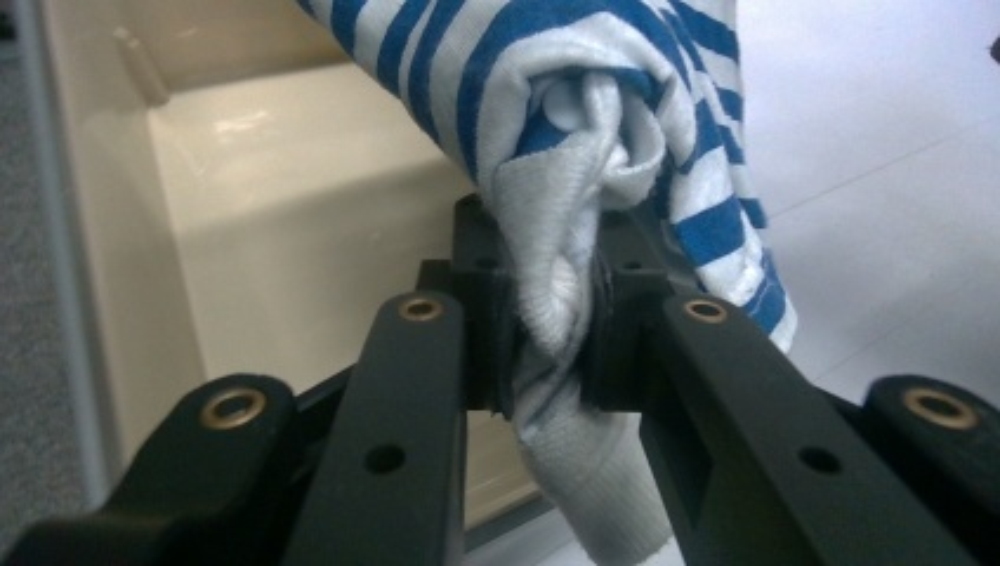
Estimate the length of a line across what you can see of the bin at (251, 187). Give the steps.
True size ≈ 17.4 cm
Opposite edges: (54, 253), (465, 192)
Apparent size = sqrt((465 - 54)^2 + (253 - 192)^2) = 416 px
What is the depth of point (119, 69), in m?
0.227
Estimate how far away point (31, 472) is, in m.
0.663
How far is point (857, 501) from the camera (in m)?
0.047
